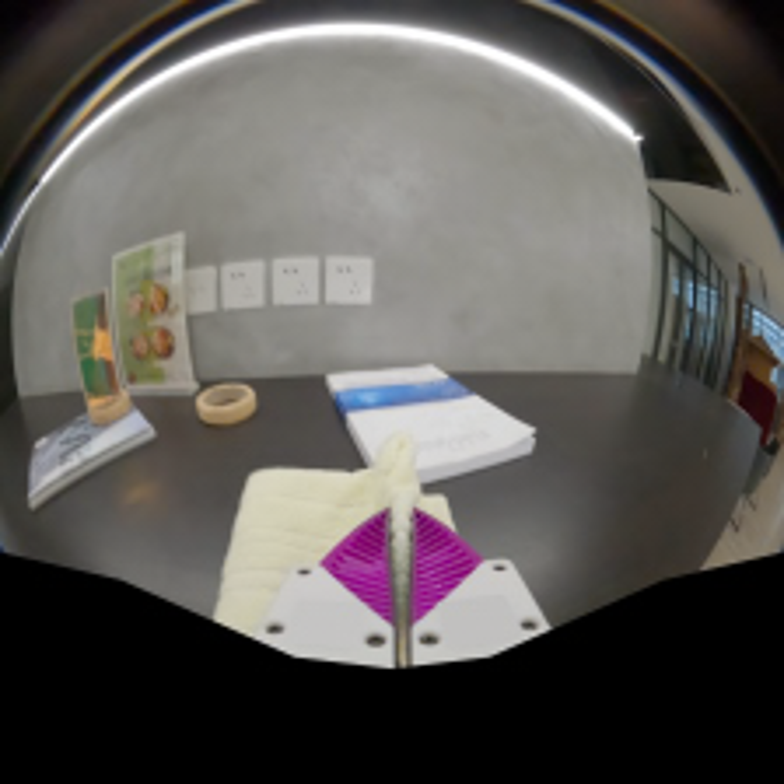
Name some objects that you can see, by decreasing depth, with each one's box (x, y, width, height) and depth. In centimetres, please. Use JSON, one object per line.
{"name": "white wall socket", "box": [326, 256, 48, 48], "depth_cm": 53.8}
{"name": "white wall socket", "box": [273, 256, 45, 48], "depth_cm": 52.1}
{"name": "white wall socket", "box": [220, 259, 46, 53], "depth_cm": 50.1}
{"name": "white wall socket", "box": [186, 266, 31, 49], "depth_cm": 48.1}
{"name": "beige tape roll", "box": [196, 385, 60, 42], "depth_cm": 45.2}
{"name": "magazine", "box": [112, 234, 88, 162], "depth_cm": 41.7}
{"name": "white paper stack", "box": [326, 364, 210, 119], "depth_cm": 37.9}

